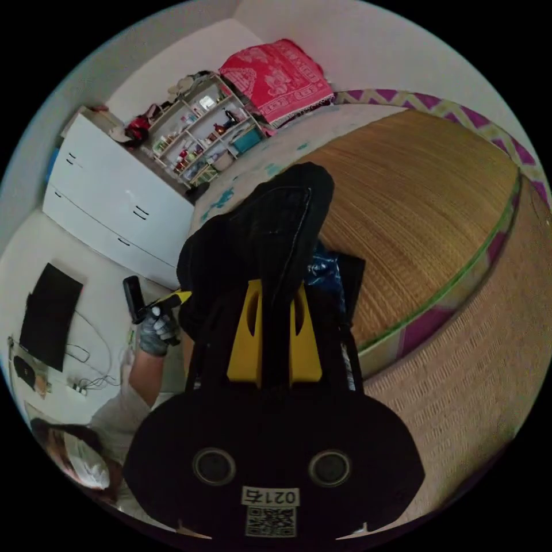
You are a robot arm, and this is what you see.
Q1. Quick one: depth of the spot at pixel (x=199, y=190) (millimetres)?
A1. 1651 mm, roughly.

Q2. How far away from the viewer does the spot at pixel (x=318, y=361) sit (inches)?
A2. I'd estimate 2.5 in.

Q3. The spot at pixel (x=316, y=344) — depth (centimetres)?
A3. Depth: 7.2 cm.

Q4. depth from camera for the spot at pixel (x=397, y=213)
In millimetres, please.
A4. Estimated at 349 mm.

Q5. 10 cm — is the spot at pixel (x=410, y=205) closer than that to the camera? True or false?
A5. False

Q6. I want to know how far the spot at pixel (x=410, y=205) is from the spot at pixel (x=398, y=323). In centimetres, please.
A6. My estimate is 32.7 cm.

